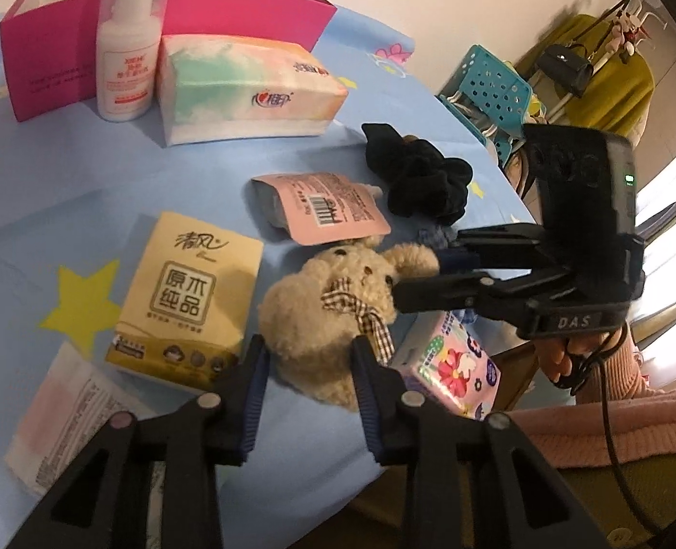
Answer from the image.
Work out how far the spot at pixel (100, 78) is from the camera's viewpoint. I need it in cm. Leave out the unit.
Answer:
11.2
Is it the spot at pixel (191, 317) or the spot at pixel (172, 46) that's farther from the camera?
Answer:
spot at pixel (172, 46)
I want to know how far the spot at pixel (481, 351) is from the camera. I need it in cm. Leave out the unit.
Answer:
17.1
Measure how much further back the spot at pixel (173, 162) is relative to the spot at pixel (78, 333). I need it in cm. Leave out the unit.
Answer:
6.0
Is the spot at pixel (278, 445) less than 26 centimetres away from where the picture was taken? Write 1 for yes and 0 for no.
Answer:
1
